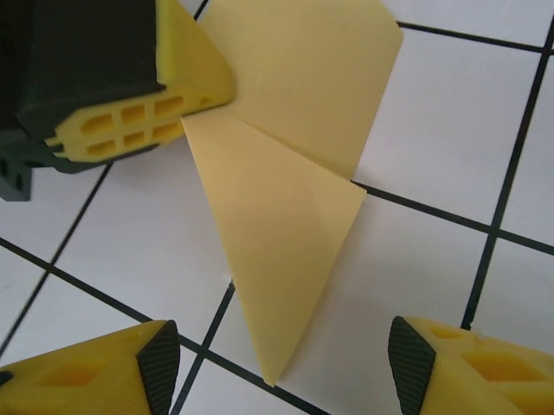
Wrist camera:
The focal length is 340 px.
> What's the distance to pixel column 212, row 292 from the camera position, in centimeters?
16.4
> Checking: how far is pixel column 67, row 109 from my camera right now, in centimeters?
9.2
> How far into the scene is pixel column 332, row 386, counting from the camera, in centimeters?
14.2
